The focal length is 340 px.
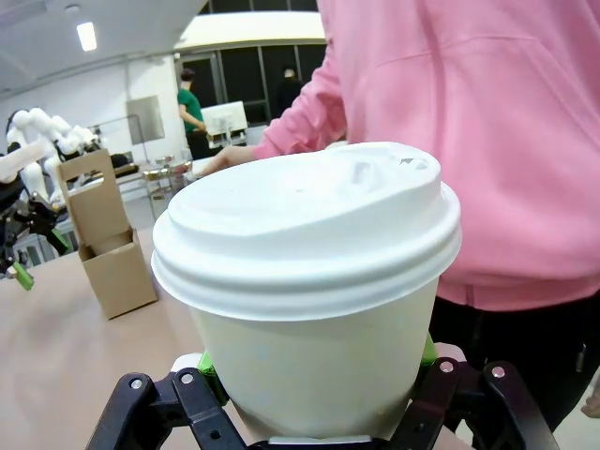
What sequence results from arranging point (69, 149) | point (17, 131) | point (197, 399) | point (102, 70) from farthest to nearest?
point (102, 70)
point (69, 149)
point (17, 131)
point (197, 399)

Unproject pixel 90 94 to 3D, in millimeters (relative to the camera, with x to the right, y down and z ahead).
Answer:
(-3677, -2418, 4849)

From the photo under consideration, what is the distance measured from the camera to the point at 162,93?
17.672 ft

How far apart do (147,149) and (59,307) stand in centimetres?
584.5

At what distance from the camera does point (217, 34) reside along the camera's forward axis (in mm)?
5070

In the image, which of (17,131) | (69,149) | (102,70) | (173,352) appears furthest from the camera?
(102,70)

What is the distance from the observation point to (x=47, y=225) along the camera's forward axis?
1.317ft

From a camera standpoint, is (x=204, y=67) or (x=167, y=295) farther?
(x=204, y=67)

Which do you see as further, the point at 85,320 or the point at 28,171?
the point at 28,171

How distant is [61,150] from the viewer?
175.1cm

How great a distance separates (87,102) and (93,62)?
2.397 ft

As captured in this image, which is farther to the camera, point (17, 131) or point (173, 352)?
point (17, 131)

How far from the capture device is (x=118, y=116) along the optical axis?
5.190m

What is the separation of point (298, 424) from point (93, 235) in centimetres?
49.7

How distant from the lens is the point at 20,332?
39.8 cm

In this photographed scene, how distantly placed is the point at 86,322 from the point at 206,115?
4.827 meters

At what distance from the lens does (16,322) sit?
16.88 inches

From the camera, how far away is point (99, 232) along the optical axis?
47.1 cm

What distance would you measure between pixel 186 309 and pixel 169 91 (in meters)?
6.044

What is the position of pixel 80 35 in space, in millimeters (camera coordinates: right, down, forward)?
(-2731, -2445, 3086)

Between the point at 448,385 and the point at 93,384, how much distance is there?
361 millimetres

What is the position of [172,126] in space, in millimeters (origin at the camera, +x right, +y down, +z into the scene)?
(-2282, -1901, 5640)

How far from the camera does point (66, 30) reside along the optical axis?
2799 millimetres
